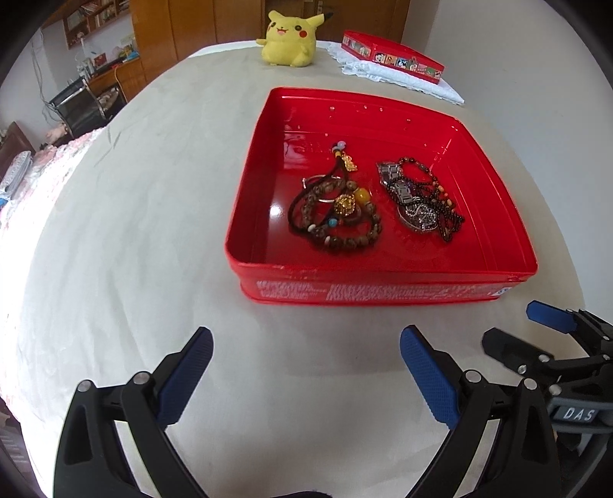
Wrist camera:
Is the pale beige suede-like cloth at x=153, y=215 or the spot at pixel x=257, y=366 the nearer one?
the spot at pixel x=257, y=366

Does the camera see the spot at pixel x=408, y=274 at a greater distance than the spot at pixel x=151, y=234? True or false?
false

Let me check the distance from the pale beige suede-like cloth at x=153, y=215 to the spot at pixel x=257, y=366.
184 mm

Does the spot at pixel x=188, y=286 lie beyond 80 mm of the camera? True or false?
true

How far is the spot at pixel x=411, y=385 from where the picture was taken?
153 mm

